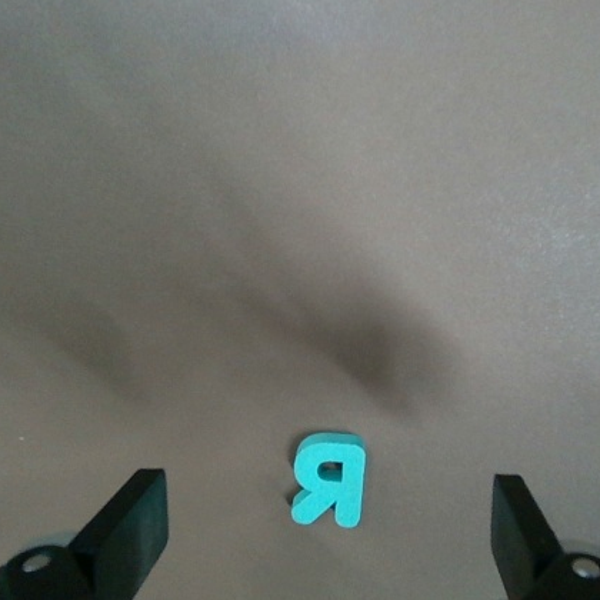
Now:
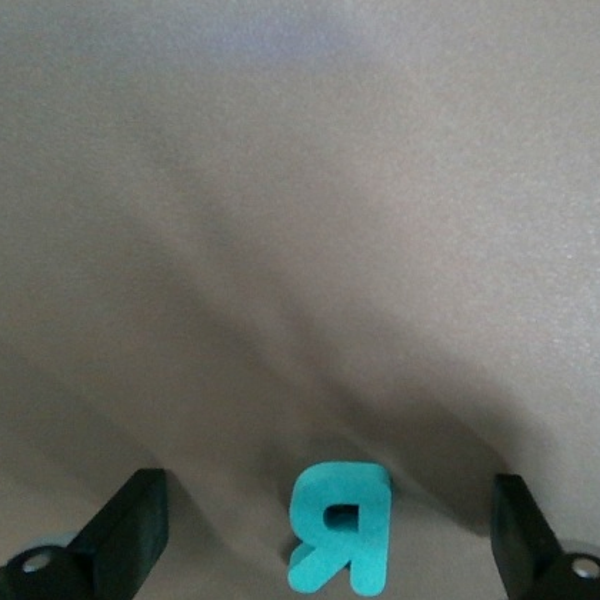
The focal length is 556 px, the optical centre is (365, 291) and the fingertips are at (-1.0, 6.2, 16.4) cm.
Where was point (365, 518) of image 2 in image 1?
[347, 473]
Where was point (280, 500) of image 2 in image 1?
[283, 454]
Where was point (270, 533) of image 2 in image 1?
[276, 479]
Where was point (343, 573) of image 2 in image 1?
[330, 511]
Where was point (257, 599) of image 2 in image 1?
[268, 528]
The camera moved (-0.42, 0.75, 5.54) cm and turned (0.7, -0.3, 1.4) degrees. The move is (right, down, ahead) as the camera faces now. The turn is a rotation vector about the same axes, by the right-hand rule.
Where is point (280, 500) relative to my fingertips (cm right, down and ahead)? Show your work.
Same point in image 1: (283, 454)
Lens distortion: small
With the camera's turn undone = (283, 454) rotated by (-0.7, 0.3, -1.4) degrees = (290, 463)
Shift in y = 463 − 500 = -37 px
Pixels from centre = 463 − 291 = 172 px
Depth = (focal length × move down − pixels from centre × move ahead) / shift = (556 × 0.75 − 172 × 5.54) / (-37) = (417 − 952.88) / (-37) = -535.88 / (-37) = 14.5 cm
Right of the camera = (x − centre x) × depth / focal length = (280 − 365) × 14.5 / 556 = -2.2 cm
Down from the camera = (y − centre y) × depth / focal length = (500 − 291) × 14.5 / 556 = 5.5 cm
From the fingertips = (right, down, depth) − fingertips = (-2.2, 5.5, 14.5) − (-1.0, 6.2, 16.4) = (-1.2, -0.7, -1.9) cm
Would closing now pinch that exact spot? yes
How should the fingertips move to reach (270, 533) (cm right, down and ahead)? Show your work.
Same point in image 1: (276, 479)
Lens distortion: small
With the camera's turn undone = (276, 479) rotated by (-0.7, 0.3, -1.4) degrees = (283, 489)
Shift in y = 489 − 533 = -44 px
Pixels from centre = 489 − 291 = 198 px
Depth = (focal length × move down − pixels from centre × move ahead) / shift = (556 × 0.75 − 198 × 5.54) / (-44) = (417 − 1096.92) / (-44) = -679.92 / (-44) = 15.5 cm
Right of the camera = (x − centre x) × depth / focal length = (270 − 365) × 15.5 / 556 = -2.6 cm
Down from the camera = (y − centre y) × depth / focal length = (533 − 291) × 15.5 / 556 = 6.7 cm
From the fingertips = (right, down, depth) − fingertips = (-2.6, 6.7, 15.5) − (-1.0, 6.2, 16.4) = (-1.6, 0.5, -0.9) cm
Would closing now pinch that exact spot? yes
